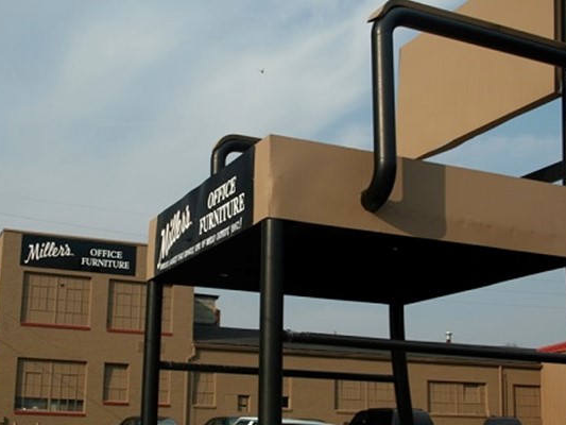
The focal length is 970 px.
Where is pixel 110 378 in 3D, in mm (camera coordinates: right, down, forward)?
(-6912, 6682, 38612)

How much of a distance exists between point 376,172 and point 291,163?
0.55 metres

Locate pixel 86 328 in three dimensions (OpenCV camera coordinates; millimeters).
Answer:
(-7816, 4630, 38192)

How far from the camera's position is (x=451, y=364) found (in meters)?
43.0

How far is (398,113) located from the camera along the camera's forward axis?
369 inches

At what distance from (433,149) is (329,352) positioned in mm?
32968

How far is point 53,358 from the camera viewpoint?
37756mm

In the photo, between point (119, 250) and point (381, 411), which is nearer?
point (381, 411)

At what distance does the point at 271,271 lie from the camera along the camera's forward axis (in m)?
6.02

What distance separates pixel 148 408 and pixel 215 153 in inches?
91.2

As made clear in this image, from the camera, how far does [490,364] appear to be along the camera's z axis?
43570mm

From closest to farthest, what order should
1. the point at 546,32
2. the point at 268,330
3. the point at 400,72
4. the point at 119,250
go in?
the point at 268,330
the point at 546,32
the point at 400,72
the point at 119,250

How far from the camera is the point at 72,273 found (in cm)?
3810

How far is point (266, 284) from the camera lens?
6.02 metres

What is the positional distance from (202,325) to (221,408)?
4.60m

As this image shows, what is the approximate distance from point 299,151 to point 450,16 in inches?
57.5

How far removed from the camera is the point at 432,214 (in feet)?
22.3

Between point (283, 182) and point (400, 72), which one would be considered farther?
point (400, 72)

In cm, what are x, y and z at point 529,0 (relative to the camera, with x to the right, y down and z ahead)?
(199, -171, 792)

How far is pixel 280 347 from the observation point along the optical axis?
19.6ft

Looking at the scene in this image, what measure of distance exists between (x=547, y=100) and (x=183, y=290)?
3314 cm

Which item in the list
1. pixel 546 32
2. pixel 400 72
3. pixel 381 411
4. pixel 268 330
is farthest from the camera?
pixel 381 411

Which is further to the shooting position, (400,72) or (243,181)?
(400,72)
